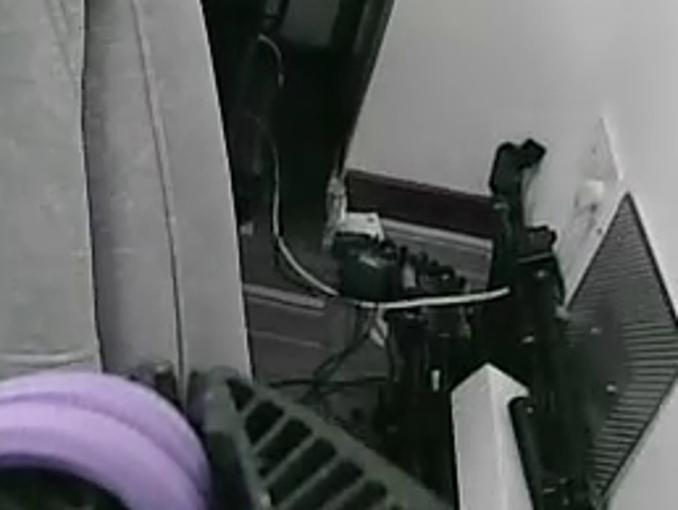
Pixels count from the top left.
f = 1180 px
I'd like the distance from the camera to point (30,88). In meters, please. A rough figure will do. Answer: 0.57 meters or so.
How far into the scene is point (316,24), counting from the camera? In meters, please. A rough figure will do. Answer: Depth: 1.67 meters.
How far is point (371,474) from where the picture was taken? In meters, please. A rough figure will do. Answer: 0.11 meters or so.
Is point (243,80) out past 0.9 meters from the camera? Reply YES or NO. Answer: YES
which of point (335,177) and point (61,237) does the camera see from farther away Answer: I think point (335,177).
